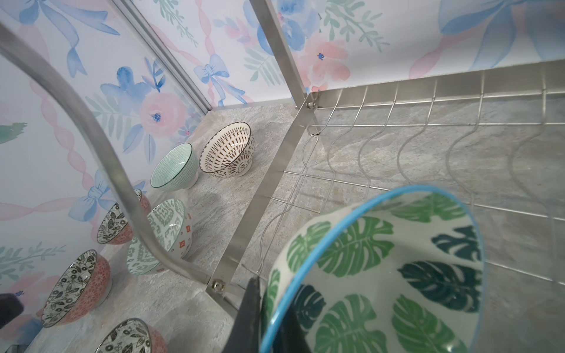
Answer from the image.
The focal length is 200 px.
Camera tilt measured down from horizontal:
45 degrees
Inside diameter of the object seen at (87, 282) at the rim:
112 mm
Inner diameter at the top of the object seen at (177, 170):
108 mm
